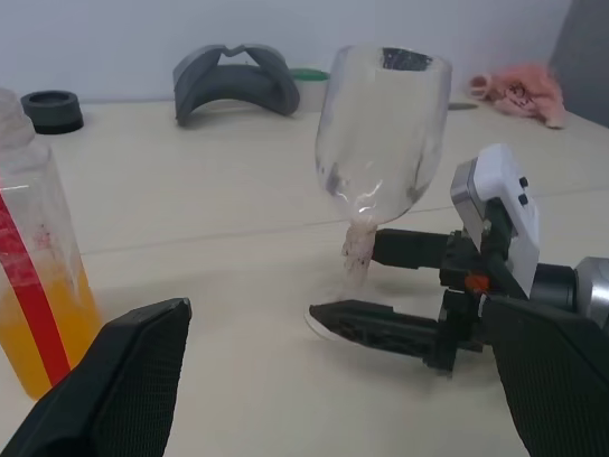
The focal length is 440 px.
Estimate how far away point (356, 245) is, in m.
0.274
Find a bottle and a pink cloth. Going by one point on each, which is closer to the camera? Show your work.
Bottle: pixel (10, 241), depth ≈ 18.9 cm
Pink cloth: pixel (523, 90), depth ≈ 75.8 cm
Comparison: 18.9 < 75.8
Closer: bottle
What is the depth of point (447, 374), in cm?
27.9
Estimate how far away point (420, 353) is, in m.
0.251
